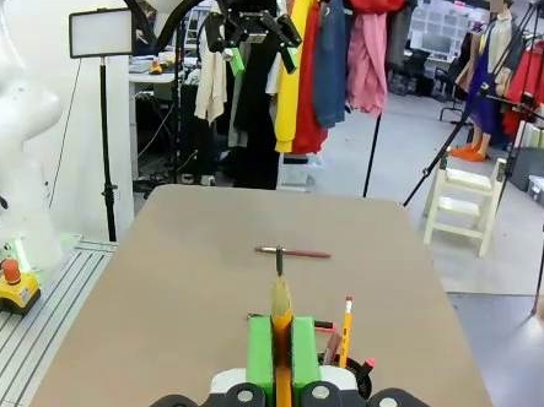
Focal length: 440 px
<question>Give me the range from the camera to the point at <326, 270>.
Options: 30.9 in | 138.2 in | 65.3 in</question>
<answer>30.9 in</answer>
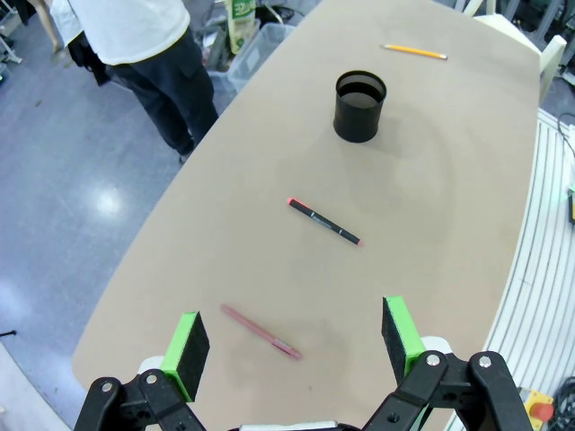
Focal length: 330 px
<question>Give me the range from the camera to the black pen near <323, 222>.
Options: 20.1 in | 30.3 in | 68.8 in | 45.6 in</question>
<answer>20.1 in</answer>
